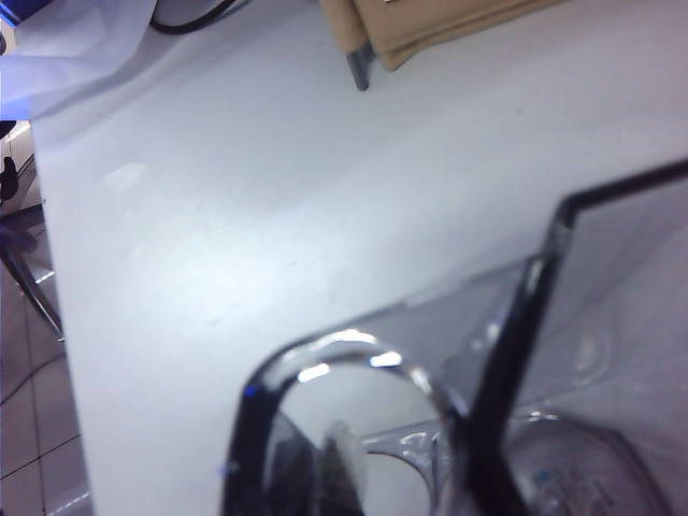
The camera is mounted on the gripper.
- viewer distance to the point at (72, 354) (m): 0.215
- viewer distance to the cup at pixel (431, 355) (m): 0.165
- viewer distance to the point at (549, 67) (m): 0.193
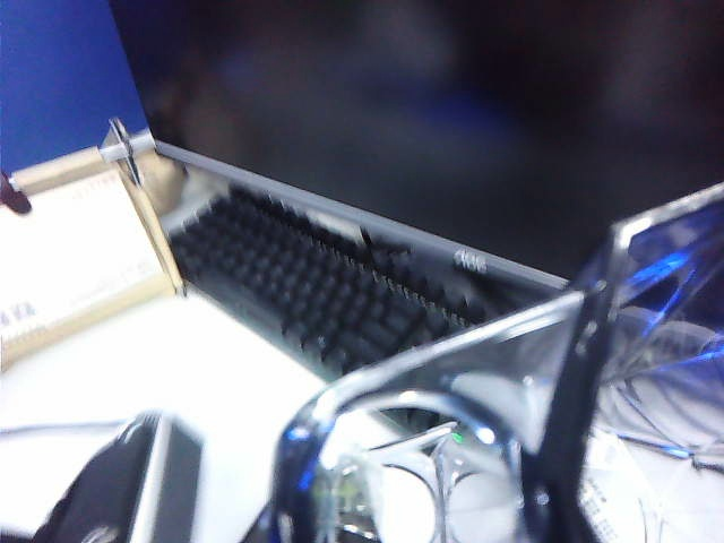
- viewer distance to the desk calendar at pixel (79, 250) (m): 0.463
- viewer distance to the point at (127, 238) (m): 0.480
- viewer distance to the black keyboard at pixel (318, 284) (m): 0.506
